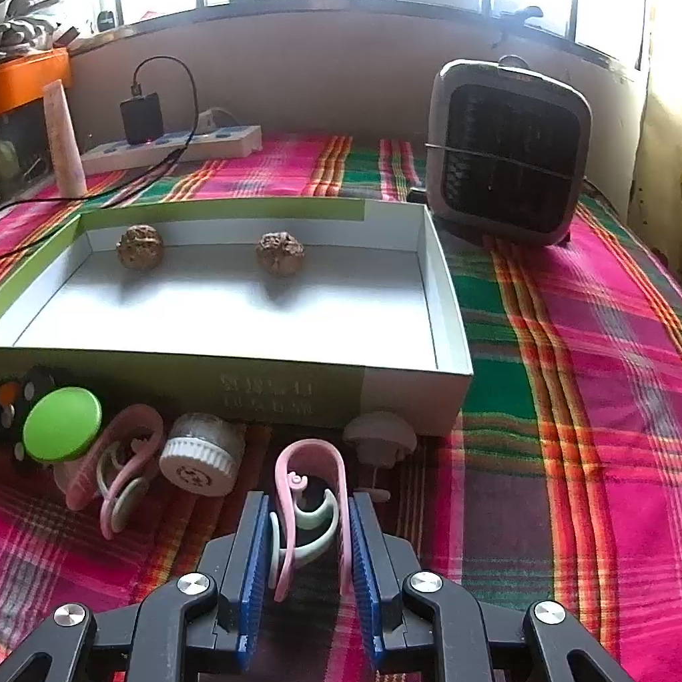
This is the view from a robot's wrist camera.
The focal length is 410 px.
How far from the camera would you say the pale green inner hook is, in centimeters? 11.4 centimeters
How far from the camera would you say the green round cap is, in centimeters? 12.8 centimeters
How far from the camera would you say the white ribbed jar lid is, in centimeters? 12.5 centimeters
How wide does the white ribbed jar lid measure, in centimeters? 2.5 centimeters
